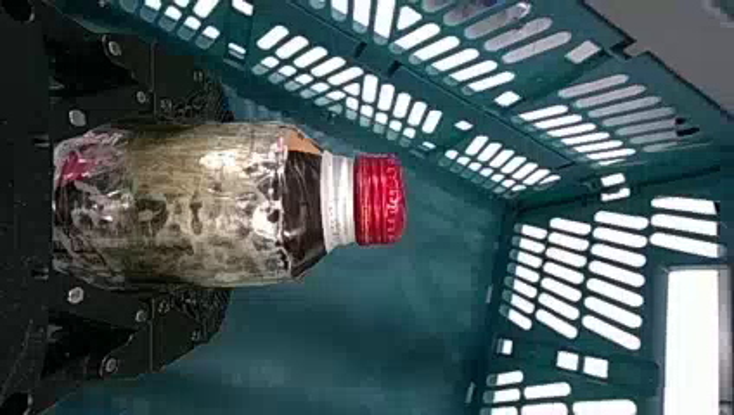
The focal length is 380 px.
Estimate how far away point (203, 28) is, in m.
0.259
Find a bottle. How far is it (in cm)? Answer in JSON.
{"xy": [208, 203], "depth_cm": 13.5}
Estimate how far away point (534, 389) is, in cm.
28.9
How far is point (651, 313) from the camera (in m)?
0.234
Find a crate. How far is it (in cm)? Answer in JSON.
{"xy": [416, 319], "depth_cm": 33.8}
